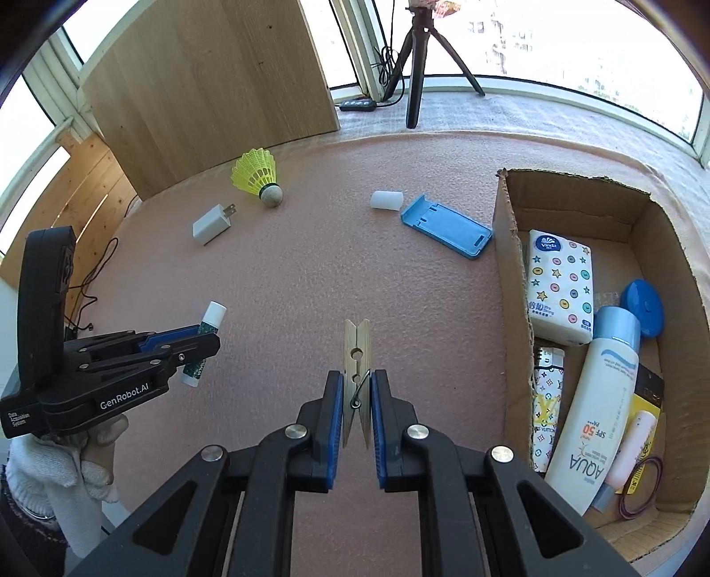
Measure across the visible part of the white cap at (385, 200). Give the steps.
Real size ≈ 3.2 cm
Opposite edges: (369, 199), (403, 202)
Size in the image = √((403 - 369)² + (202 - 199)²) = 34 px
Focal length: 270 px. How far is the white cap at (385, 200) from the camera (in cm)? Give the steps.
Depth = focal length · real size / size in the image = 270 · 3.2 / 34 = 25.4 cm
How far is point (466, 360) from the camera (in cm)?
17.3
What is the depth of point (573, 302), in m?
0.132
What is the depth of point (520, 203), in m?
0.176
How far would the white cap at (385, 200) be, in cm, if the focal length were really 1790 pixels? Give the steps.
Depth = focal length · real size / size in the image = 1790 · 3.2 / 34 = 168.5 cm
